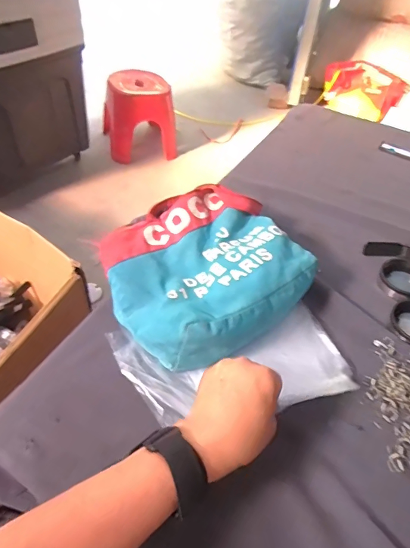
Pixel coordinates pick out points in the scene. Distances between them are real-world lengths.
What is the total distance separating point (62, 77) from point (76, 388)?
120.7 cm

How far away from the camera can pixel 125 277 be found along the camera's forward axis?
47.6 centimetres

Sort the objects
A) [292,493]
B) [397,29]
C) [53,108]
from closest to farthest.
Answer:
[292,493] → [53,108] → [397,29]

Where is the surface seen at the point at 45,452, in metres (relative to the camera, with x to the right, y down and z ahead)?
(-0.148, 0.166, 0.367)

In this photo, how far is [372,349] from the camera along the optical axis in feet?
1.575

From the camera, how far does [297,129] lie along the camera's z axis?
85.3 centimetres

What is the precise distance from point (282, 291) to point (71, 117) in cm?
123.5

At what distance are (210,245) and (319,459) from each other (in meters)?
0.275

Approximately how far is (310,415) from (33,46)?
1.260 m

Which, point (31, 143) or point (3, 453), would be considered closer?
point (3, 453)

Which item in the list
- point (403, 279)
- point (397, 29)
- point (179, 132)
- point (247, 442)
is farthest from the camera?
point (397, 29)

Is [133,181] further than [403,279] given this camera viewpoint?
Yes

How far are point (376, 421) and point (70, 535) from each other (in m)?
0.312

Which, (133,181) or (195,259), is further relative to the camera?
(133,181)

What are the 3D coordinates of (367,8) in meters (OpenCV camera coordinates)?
(0.818, -1.330, 1.977)

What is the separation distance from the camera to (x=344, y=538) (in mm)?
337

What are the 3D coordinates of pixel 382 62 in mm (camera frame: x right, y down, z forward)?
(932, -1107, 2068)

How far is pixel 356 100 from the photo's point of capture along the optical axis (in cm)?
202.9

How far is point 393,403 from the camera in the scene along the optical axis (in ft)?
1.395

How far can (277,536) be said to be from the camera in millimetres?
332

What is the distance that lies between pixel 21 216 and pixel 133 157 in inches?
19.89

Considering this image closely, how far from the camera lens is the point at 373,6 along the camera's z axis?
1948 millimetres

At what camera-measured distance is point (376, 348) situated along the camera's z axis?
0.480 m
